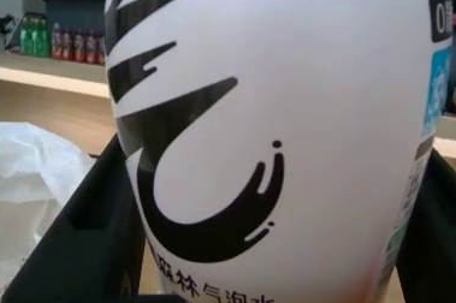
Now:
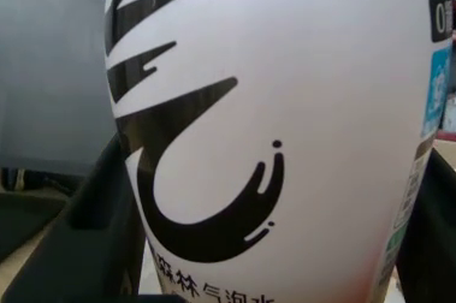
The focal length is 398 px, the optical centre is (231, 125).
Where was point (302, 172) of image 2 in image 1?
moved
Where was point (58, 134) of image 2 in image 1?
out of view
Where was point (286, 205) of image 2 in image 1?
moved
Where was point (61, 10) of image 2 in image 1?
out of view
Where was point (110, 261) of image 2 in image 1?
on the gripper
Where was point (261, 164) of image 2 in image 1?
moved
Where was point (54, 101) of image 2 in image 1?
out of view
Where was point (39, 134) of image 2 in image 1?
out of view
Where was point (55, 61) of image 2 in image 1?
out of view
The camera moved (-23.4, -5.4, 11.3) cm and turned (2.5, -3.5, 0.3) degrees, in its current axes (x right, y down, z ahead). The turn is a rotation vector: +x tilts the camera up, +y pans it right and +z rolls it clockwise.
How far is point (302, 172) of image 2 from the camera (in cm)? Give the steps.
Match in image 1: it moved, so can't triangulate
Depth ≈ 6.7 cm
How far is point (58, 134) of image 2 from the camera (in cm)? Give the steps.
Match in image 1: out of view, so can't triangulate
Depth ≈ 49.7 cm
